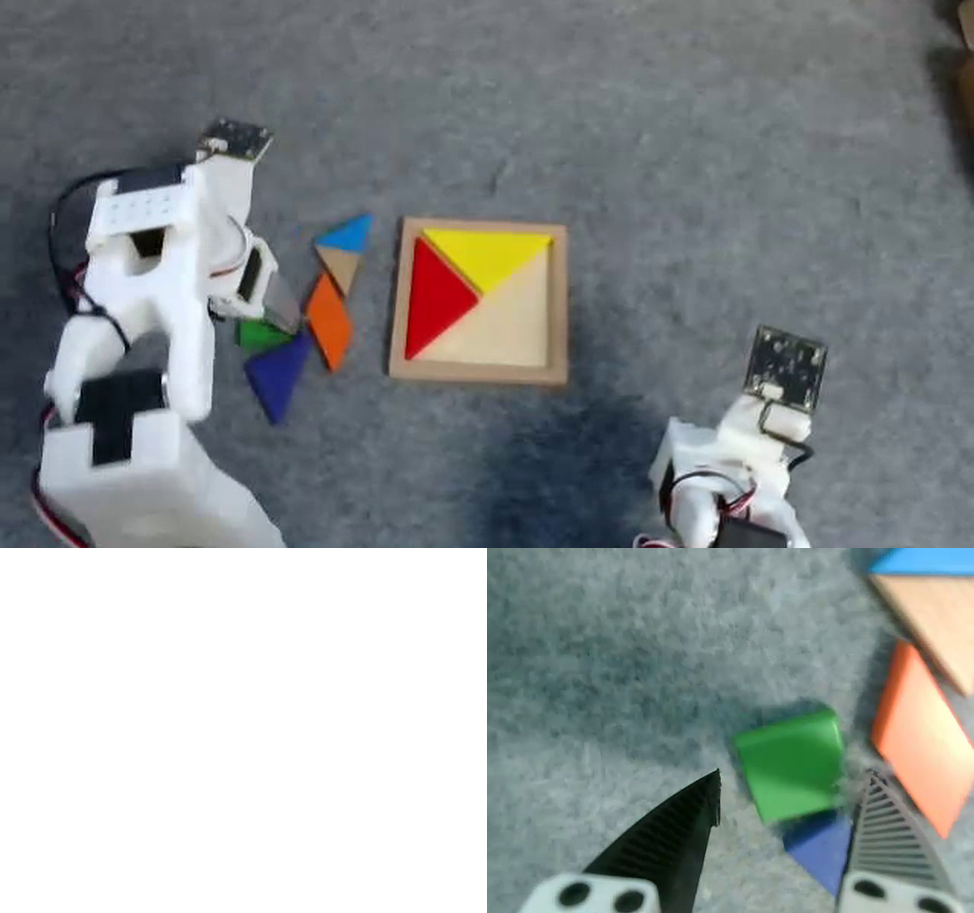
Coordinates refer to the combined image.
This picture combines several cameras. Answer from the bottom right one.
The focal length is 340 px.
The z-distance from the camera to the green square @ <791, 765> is 11.5 cm.
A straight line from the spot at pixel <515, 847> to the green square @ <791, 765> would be 13.1 cm long.
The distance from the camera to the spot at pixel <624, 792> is 13.8 cm.
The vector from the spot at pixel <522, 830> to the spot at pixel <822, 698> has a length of 13.8 cm.
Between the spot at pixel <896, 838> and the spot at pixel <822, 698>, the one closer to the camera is the spot at pixel <896, 838>.
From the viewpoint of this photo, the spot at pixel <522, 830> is 15.1 cm away.
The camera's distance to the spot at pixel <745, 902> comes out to 16.2 cm.
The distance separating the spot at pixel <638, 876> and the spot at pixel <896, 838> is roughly 6.5 cm.
